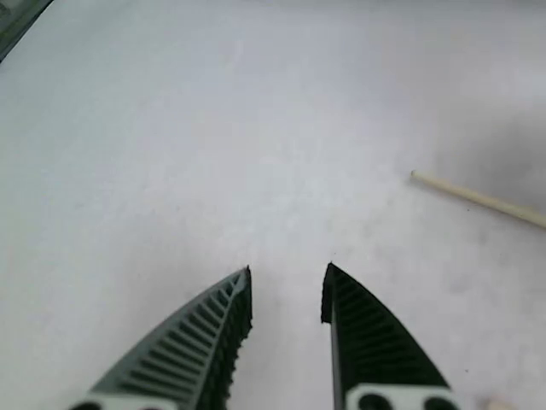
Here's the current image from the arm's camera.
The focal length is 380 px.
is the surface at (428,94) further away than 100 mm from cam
Yes.

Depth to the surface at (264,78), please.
316 mm.

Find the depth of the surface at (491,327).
179 mm.

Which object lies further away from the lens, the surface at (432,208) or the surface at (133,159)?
The surface at (133,159).

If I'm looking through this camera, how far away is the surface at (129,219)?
265 mm.

